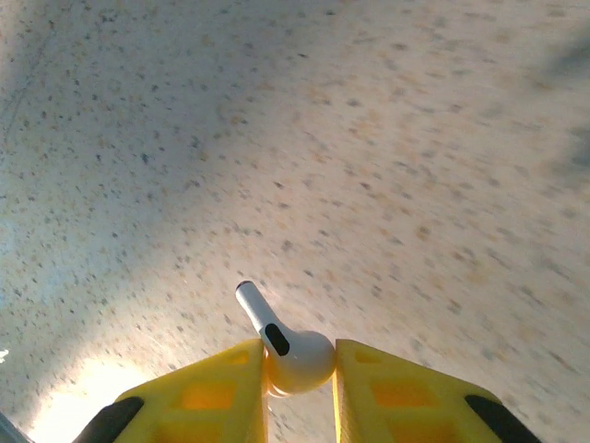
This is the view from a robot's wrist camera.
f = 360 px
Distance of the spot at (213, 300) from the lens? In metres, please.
0.148 m or so.
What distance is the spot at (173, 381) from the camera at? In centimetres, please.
It's about 6.9 cm away.
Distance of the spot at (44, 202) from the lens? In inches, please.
That's 7.2 in.
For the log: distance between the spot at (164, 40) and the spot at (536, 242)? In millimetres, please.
roughly 148 mm
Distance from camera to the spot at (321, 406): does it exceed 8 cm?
yes
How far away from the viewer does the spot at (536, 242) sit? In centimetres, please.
The spot at (536, 242) sits about 10.1 cm away.
